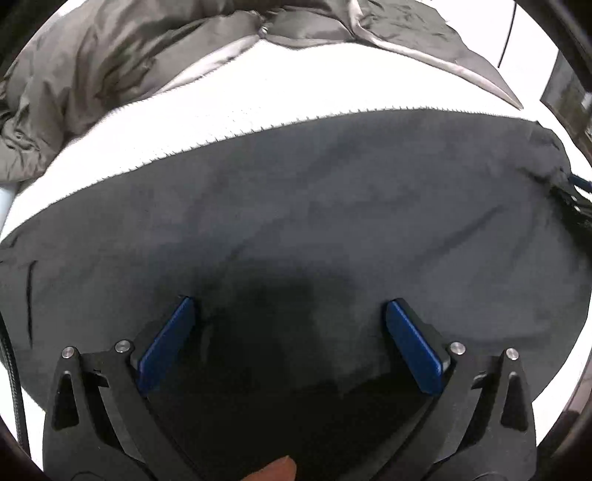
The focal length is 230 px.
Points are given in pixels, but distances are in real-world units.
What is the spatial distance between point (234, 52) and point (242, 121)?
0.286 m

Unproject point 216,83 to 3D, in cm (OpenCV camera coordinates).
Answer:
(-12.7, -25.9, 31.3)

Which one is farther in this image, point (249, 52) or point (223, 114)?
point (249, 52)

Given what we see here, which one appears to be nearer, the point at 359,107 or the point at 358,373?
the point at 358,373

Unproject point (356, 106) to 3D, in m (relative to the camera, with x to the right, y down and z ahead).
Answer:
(0.087, -0.166, 0.253)

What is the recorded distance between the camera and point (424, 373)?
62 mm

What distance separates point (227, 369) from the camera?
0.341 ft

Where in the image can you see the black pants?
[296, 207]

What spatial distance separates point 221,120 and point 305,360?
269mm

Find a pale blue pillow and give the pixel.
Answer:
[6, 204]

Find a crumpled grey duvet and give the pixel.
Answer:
[122, 63]

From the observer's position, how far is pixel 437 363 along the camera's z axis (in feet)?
0.188

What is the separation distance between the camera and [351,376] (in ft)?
0.323

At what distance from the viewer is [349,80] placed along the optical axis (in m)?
0.296

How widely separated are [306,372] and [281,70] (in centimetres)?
41.8

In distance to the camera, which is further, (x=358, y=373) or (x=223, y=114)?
(x=223, y=114)

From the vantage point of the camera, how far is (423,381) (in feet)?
0.201

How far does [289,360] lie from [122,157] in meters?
0.315

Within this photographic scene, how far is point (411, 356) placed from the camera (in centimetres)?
7.6

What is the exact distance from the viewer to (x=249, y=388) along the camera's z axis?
99 millimetres
